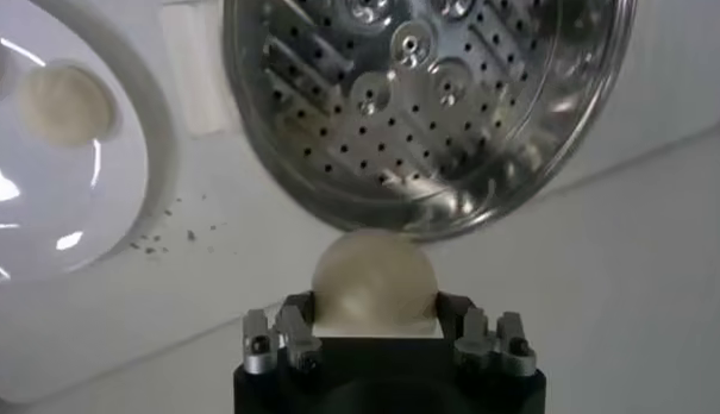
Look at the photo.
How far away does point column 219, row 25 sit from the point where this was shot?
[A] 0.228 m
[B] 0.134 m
A
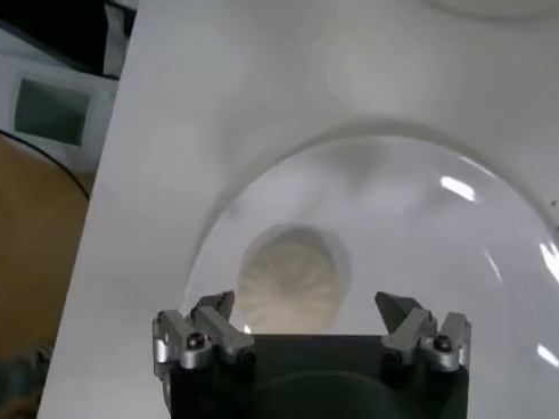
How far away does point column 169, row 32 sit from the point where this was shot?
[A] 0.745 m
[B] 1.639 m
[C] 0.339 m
C
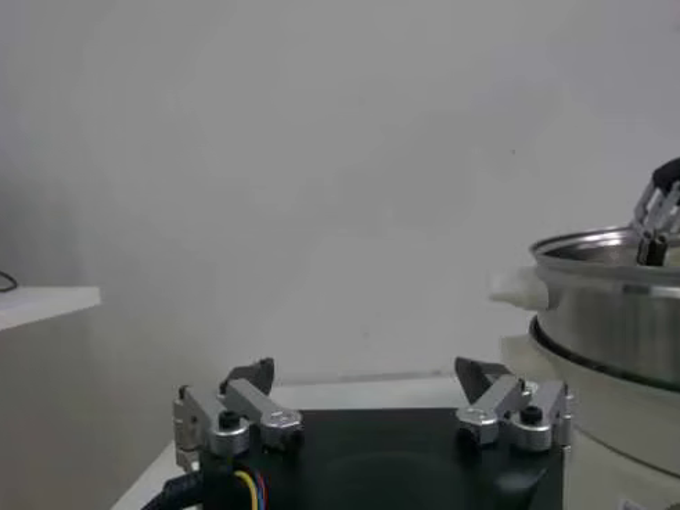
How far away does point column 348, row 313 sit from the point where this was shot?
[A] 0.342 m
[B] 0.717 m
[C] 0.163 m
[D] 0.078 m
B
